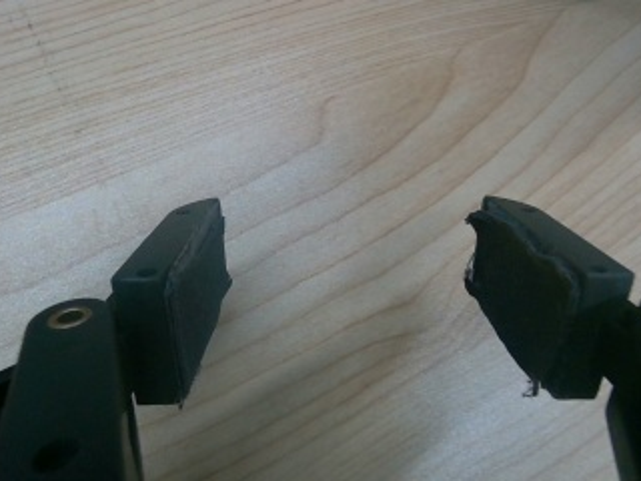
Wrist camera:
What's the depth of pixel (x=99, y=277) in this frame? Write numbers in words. eleven centimetres
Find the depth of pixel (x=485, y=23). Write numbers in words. sixteen centimetres
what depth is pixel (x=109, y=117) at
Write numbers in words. twelve centimetres
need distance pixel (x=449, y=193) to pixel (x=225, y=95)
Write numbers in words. seven centimetres
